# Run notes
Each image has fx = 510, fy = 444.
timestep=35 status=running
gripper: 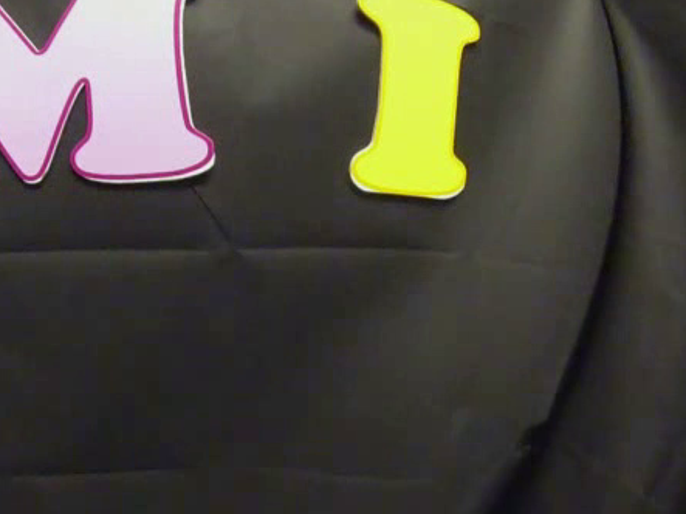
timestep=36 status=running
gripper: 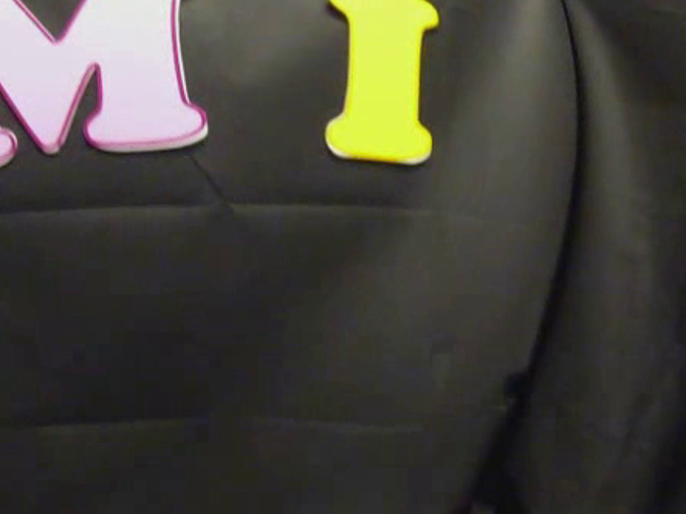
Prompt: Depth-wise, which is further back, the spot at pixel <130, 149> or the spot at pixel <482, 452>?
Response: the spot at pixel <482, 452>

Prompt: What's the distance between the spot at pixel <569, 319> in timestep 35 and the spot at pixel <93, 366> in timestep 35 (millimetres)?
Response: 660 millimetres

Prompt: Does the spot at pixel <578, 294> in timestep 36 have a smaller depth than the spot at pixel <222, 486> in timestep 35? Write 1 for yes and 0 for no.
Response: 0

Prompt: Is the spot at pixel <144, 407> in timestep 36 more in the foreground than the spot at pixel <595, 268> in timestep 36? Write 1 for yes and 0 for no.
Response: 1

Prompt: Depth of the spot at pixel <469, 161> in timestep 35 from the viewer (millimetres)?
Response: 622 millimetres

